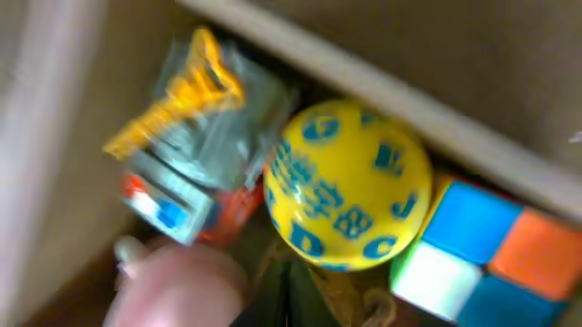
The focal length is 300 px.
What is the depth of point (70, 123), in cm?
9.7
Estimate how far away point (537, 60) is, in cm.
13.1
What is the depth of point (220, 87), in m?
0.097
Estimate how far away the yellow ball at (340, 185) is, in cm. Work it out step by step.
True size ≈ 5.7 cm
Opposite edges: (274, 152), (419, 226)
Size in pixels = sqrt((419 - 274)^2 + (226 - 152)^2) = 163 px
Distance = focal length * true size / size in pixels = 300 * 5.7 / 163 = 10.5 cm
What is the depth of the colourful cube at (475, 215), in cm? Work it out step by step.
True size ≈ 2.5 cm
Opposite edges: (456, 255), (488, 191)
Size in pixels = sqrt((488 - 456)^2 + (255 - 191)^2) = 72 px
Distance = focal length * true size / size in pixels = 300 * 2.5 / 72 = 10.4 cm
